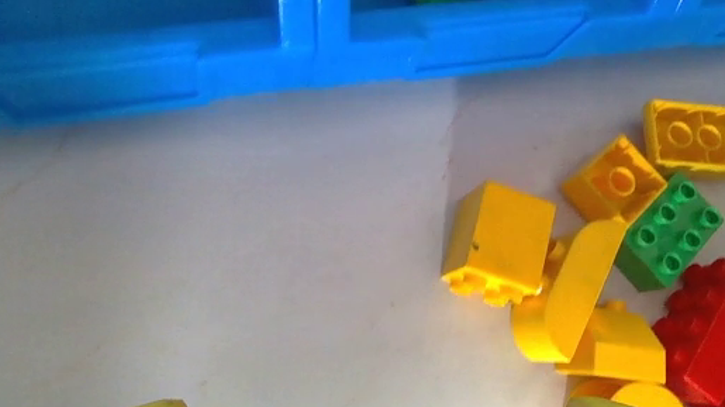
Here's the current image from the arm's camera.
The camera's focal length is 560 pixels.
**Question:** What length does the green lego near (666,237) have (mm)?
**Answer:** 51 millimeters

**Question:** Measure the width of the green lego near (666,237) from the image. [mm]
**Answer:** 30 millimeters

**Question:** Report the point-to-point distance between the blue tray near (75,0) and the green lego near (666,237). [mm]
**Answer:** 281 millimeters

